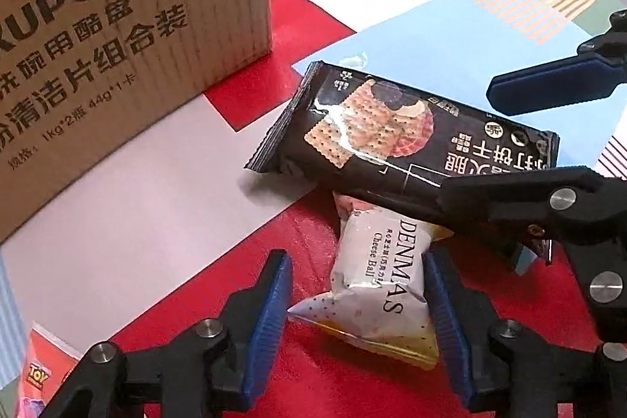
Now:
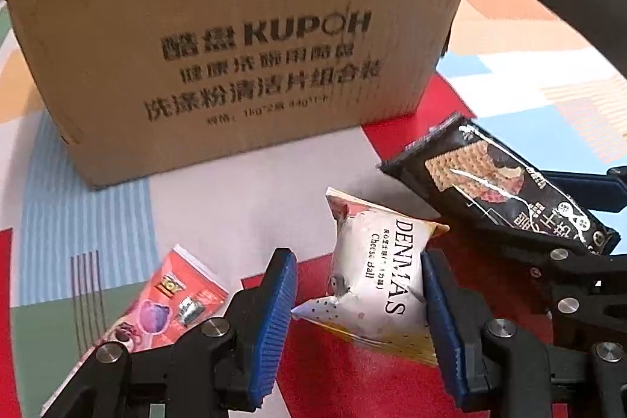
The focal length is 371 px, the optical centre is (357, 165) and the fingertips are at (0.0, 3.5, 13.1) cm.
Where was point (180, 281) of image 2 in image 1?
[45, 366]
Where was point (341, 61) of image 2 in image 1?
[121, 26]
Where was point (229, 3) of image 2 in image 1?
out of view
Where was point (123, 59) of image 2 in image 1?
out of view
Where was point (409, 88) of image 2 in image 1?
[243, 24]
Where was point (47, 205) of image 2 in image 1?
out of view
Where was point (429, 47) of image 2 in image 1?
out of view
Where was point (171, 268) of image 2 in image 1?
[34, 354]
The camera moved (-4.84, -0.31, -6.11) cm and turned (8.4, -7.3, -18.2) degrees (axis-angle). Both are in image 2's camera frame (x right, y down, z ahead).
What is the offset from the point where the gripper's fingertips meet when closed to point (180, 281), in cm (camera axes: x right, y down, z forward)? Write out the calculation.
In image 1: (45, 366)
Lens distortion: too large to triangulate
Depth by eye ≈ 15.9 cm
Right of the camera ≈ -8.5 cm
Down from the camera ≈ 5.6 cm
From the fingertips = (right, down, depth) - fingertips = (-8.5, 5.6, 15.9) - (0.0, 3.5, 13.1) = (-8.5, 2.1, 2.8) cm
Between the fingers? no
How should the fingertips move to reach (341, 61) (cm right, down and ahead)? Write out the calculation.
In image 1: (121, 26)
Lens distortion: too large to triangulate
Depth by eye ≈ 19.4 cm
Right of the camera ≈ -0.9 cm
Down from the camera ≈ -5.6 cm
From the fingertips = (right, down, depth) - fingertips = (-0.9, -5.6, 19.4) - (0.0, 3.5, 13.1) = (-0.9, -9.1, 6.3) cm
Between the fingers? no
